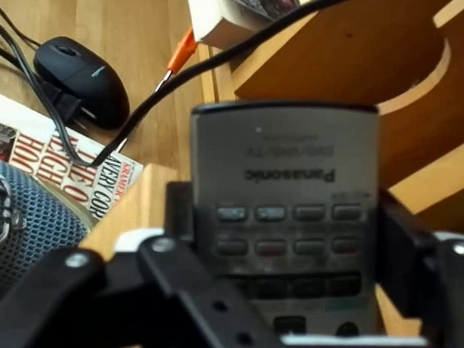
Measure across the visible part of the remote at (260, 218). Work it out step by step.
Actual size: about 4.7 cm
Edge pixels: (193, 219), (373, 217)
Size in pixels = sqrt((373 - 193)^2 + (219 - 217)^2) = 180 px
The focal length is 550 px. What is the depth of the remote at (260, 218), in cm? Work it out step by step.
Distance = focal length * actual size / size in pixels = 550 * 4.7 / 180 = 14.4 cm
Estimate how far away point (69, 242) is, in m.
0.36
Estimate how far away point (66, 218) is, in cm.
36.9
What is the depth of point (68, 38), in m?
0.54
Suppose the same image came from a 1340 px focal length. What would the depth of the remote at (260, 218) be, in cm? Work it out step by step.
Distance = focal length * actual size / size in pixels = 1340 * 4.7 / 180 = 35.0 cm
